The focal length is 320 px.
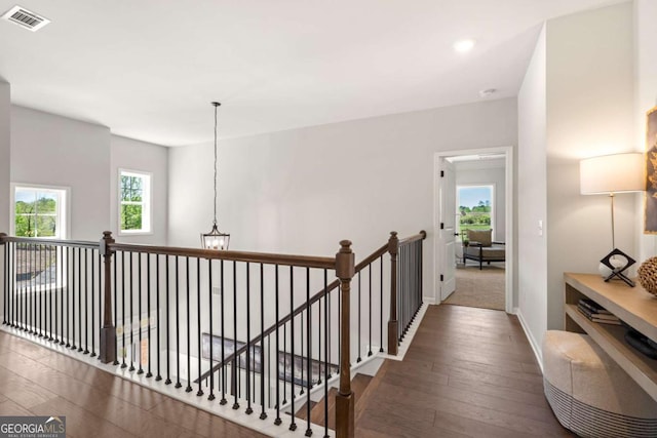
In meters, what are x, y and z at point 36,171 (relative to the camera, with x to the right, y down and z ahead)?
(-3.95, -0.64, 4.32)

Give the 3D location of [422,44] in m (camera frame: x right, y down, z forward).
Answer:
(0.79, -1.47, 2.69)

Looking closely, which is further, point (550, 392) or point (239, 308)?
point (239, 308)

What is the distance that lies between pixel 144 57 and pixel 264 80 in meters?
1.12

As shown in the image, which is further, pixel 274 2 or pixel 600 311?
pixel 274 2

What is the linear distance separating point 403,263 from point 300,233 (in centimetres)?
223

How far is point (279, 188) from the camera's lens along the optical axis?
5.46m

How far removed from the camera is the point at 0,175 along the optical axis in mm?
3412

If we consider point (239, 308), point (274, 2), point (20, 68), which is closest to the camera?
point (274, 2)

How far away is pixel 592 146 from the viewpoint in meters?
2.26

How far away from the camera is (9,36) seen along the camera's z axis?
2598 millimetres

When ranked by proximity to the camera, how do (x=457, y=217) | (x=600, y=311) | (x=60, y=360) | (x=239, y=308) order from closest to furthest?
(x=600, y=311), (x=60, y=360), (x=239, y=308), (x=457, y=217)

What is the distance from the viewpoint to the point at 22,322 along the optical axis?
133 inches

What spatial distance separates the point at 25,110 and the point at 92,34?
8.96 feet

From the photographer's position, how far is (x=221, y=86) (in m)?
3.57

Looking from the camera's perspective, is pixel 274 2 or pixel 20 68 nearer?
pixel 274 2

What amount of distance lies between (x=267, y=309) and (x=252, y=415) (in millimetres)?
3712

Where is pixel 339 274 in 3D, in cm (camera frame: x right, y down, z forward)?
(6, 28, 163)

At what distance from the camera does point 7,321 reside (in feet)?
11.4

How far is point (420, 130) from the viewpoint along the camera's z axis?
14.2 feet

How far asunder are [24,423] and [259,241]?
3973 mm

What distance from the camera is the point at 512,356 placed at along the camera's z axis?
106 inches

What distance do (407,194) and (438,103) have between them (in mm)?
1231
